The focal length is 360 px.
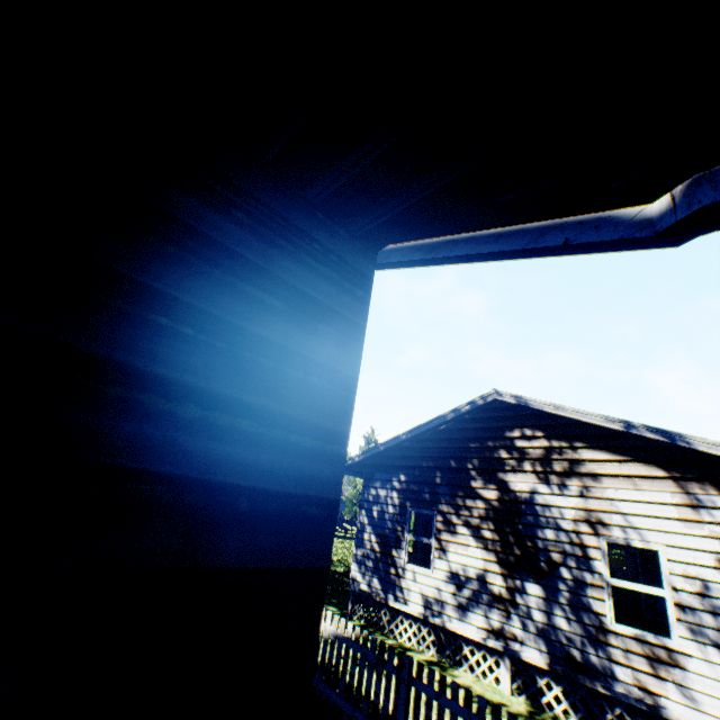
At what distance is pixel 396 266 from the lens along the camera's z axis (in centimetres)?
243

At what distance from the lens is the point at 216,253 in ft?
3.90

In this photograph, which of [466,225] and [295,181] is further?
[466,225]

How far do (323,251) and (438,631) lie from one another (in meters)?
10.7

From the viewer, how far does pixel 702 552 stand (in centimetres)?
625

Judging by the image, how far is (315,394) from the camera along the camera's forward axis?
1.37 m

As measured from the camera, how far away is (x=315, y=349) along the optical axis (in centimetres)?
141

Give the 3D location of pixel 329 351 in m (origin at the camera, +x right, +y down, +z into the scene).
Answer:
(-0.12, -0.03, 1.45)

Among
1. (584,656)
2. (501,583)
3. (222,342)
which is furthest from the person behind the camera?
(501,583)

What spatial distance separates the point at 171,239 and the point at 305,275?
49 centimetres

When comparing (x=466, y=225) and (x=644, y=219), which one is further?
(x=466, y=225)

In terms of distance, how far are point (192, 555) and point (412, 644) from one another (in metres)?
11.0

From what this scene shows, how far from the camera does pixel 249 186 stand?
1.32 meters

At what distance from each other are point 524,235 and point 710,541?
25.9ft

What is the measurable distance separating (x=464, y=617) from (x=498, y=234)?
9816mm

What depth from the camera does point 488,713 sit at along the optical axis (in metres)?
6.68

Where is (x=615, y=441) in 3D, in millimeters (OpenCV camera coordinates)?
(5482, 1747, 7711)

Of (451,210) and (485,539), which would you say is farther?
(485,539)

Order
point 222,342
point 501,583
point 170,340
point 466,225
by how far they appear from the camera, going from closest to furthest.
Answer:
point 170,340 → point 222,342 → point 466,225 → point 501,583

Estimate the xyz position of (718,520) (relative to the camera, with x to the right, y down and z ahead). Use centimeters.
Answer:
(622, 278, 625)

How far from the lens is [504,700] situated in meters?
7.24

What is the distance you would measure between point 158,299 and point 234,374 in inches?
12.1

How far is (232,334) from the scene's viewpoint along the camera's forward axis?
1.18 meters
